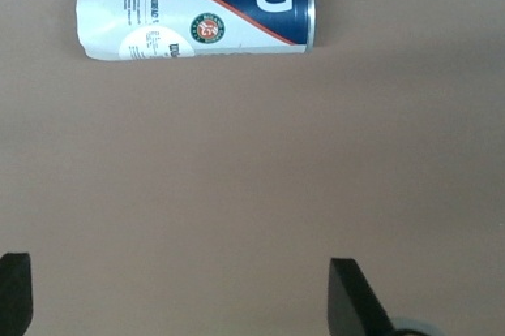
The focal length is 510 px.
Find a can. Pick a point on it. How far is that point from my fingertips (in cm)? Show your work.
Where the fingertips would meet: at (181, 286), depth ~ 16.4 cm
Can: at (132, 18), depth ~ 44.5 cm
Forward = object depth - fingertip depth = 44.5 - 16.4 = 28.1 cm
Right of the fingertips ~ -6.0 cm
Down from the fingertips ~ -13.0 cm
Straight-line distance = sqrt(forward**2 + right**2 + down**2) = sqrt(28.1**2 + (-6.0)**2 + (-13.0)**2) = 31.5 cm
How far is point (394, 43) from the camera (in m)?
0.519
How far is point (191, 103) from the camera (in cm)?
54.3
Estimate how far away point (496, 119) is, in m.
0.540
